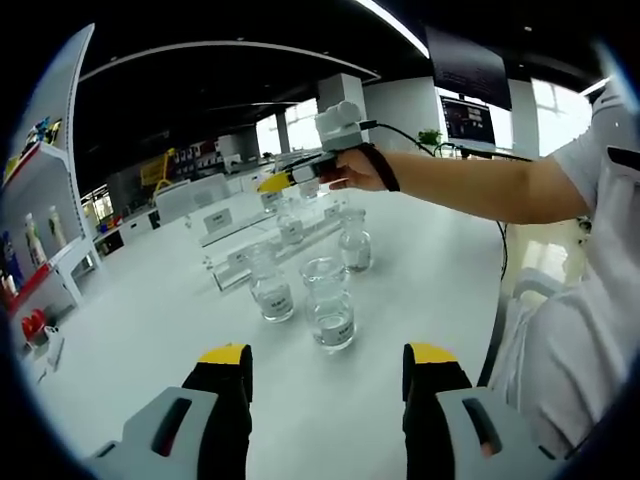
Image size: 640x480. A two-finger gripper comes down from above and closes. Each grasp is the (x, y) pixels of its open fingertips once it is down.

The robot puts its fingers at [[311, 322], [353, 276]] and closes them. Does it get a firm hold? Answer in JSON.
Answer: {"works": true}

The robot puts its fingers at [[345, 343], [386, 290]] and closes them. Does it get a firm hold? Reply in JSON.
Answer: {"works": false, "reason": "misses"}

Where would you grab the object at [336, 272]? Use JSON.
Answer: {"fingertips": [[293, 301], [359, 290]]}

